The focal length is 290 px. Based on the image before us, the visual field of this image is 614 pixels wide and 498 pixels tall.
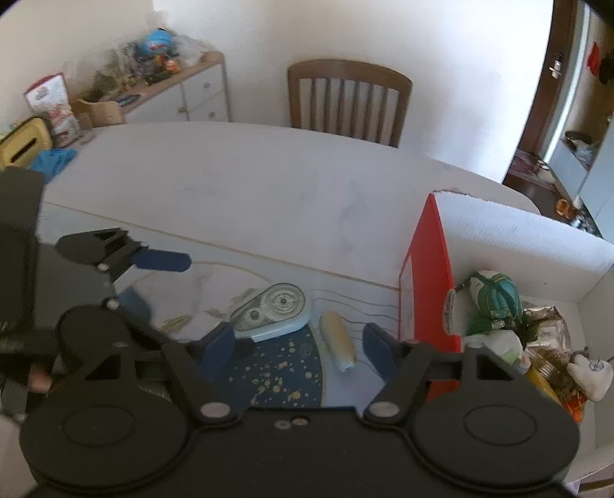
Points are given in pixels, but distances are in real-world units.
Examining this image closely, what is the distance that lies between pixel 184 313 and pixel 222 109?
1.13 metres

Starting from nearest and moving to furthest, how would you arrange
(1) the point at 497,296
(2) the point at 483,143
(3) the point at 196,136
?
(1) the point at 497,296, (3) the point at 196,136, (2) the point at 483,143

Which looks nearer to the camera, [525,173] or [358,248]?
[358,248]

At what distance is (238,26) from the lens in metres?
0.83

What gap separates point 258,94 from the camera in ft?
3.50

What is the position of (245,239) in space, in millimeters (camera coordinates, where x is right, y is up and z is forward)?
(-62, 25, 317)

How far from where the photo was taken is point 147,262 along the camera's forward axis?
0.701ft

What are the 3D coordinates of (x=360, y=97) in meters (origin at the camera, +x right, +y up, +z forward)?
(0.223, 0.618, 0.926)

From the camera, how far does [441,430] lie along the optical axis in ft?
0.14

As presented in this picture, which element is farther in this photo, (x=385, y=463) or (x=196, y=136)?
(x=196, y=136)

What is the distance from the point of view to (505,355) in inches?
6.91

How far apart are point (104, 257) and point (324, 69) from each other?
986 mm

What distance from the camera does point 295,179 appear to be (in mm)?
389

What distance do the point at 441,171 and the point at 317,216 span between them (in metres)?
0.24

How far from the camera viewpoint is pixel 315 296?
0.888ft

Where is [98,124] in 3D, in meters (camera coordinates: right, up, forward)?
(-0.597, 0.407, 0.615)

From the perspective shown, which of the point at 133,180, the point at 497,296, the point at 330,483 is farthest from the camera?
the point at 133,180

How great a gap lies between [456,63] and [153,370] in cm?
117.1

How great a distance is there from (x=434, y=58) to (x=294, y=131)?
0.75 meters

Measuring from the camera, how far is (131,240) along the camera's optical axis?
210 millimetres

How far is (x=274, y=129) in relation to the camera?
49.2 cm

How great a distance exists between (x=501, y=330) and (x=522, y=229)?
93 millimetres
